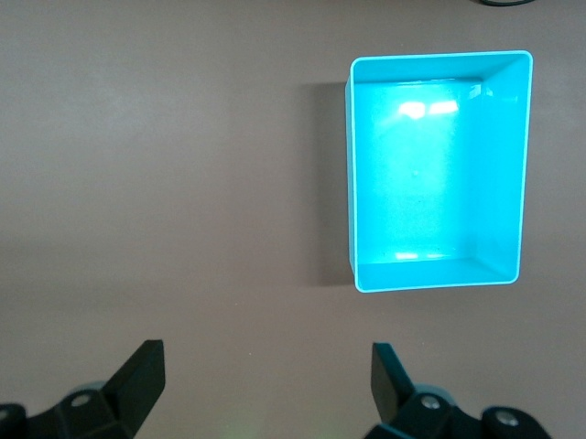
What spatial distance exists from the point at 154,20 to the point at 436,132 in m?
0.478

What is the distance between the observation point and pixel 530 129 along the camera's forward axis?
58.2cm

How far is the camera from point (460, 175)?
594 millimetres

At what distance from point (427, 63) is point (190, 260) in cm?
47.4

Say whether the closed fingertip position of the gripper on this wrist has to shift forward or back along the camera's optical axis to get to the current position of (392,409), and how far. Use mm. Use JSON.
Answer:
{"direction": "back", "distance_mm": 46}

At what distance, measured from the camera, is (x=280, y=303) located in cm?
62.3

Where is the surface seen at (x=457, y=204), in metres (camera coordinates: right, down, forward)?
(0.277, -0.028, 0.603)

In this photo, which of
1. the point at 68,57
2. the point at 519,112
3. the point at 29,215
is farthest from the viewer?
the point at 29,215

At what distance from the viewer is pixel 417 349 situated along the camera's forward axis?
2.121 feet

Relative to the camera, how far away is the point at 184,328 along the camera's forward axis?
24.65 inches

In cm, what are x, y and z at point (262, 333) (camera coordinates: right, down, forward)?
(-5.9, 20.1, 63.2)

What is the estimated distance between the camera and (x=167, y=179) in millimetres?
580

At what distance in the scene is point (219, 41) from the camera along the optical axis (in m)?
0.546

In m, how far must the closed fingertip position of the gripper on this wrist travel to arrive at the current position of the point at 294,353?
0.510

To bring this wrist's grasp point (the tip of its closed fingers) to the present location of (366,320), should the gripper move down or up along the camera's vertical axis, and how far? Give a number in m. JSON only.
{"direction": "down", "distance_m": 0.119}

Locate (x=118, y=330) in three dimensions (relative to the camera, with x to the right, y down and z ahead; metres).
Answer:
(-0.313, 0.195, 0.624)

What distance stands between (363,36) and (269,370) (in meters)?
0.592

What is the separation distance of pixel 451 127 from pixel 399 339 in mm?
381

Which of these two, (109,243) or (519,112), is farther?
(109,243)

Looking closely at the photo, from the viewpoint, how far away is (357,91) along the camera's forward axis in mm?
567

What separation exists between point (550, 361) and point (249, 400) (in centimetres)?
56.8

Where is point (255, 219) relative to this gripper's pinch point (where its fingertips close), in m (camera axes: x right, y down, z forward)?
(-0.055, -0.061, 0.433)

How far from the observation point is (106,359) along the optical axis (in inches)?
24.91

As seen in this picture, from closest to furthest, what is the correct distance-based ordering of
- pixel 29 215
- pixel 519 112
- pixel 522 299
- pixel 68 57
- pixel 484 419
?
pixel 484 419
pixel 519 112
pixel 68 57
pixel 29 215
pixel 522 299

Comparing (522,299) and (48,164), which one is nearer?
(48,164)

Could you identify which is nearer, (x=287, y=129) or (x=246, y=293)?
(x=287, y=129)

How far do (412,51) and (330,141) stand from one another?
0.189m
